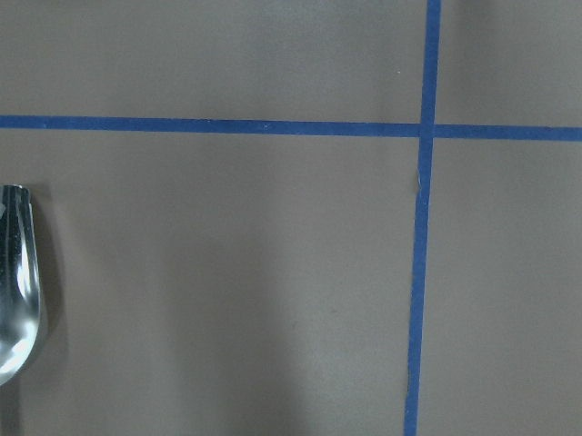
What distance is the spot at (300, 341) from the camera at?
Approx. 0.328 meters.
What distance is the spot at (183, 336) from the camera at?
Approx. 0.332 meters.
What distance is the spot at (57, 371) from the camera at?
Approx. 0.339 meters.
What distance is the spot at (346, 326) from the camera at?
Approx. 0.325 meters.
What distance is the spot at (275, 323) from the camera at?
Approx. 0.328 meters.
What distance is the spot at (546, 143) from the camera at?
Approx. 0.308 meters.
